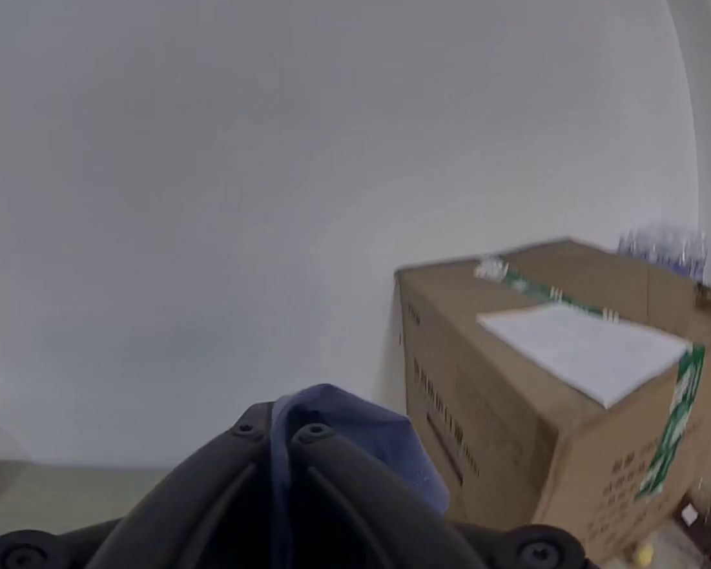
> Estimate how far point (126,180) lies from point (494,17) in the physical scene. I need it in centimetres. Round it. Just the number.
108
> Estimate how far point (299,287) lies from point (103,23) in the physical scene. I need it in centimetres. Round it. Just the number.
85
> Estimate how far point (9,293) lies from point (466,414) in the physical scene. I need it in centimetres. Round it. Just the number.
116
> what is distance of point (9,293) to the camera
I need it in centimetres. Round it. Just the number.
71
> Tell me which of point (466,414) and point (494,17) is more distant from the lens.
point (494,17)
